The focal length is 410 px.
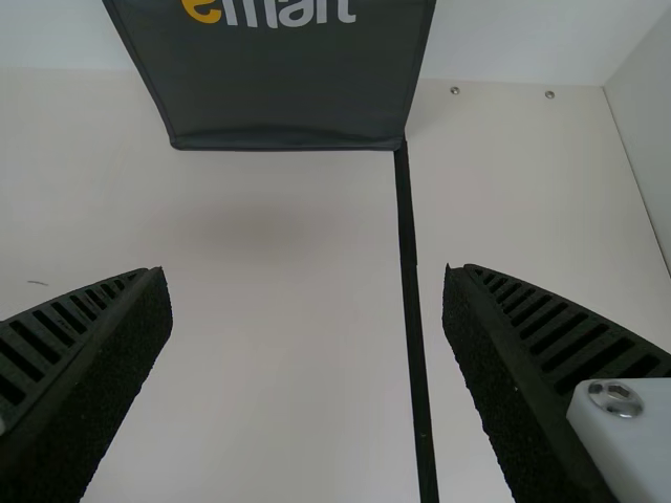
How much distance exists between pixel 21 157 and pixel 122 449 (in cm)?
38.1

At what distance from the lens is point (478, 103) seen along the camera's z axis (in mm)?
578

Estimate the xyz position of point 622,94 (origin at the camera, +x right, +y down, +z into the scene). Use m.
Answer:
(0.397, -0.217, 0.564)

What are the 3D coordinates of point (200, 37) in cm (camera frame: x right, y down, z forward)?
(-12.4, -19.6, 37.3)

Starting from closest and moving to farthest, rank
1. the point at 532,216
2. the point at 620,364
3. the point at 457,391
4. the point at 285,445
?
the point at 620,364 → the point at 285,445 → the point at 457,391 → the point at 532,216

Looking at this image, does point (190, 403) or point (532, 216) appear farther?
point (532, 216)

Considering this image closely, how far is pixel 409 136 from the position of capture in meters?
0.547

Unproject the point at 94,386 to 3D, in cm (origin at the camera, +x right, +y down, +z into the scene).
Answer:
(-4.6, 2.6, 7.7)

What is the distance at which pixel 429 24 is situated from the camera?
37.6cm

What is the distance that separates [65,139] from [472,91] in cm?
55.3

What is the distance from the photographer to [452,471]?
38.2cm

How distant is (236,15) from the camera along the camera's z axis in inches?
13.78

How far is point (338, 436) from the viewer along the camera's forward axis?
390mm

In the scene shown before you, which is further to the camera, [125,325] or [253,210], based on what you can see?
[253,210]

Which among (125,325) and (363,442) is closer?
(125,325)

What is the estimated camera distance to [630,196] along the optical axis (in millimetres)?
523

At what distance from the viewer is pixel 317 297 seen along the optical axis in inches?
17.64

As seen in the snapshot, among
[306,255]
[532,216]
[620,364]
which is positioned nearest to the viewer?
[620,364]

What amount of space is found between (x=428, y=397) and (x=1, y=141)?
600 millimetres

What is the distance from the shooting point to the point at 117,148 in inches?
20.48

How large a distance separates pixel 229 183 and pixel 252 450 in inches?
11.79

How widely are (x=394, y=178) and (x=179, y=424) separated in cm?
36.3

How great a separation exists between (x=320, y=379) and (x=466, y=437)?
151mm
